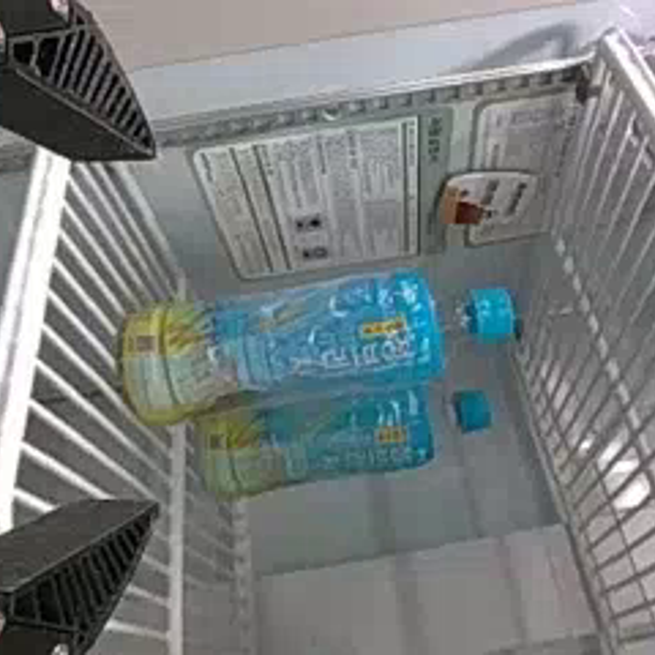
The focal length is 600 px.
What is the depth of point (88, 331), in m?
0.274
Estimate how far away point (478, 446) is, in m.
0.556
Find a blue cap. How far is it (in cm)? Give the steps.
Location: (489, 304)
Endpoints: (488, 291), (495, 342)
Size in pixels = √((495 - 488)² + (342 - 291)²) = 51 px
Actual size ≈ 2.9 cm
Depth = focal length · actual size / size in pixels = 600 · 2.9 / 51 = 34.1 cm
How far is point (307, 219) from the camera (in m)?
0.423
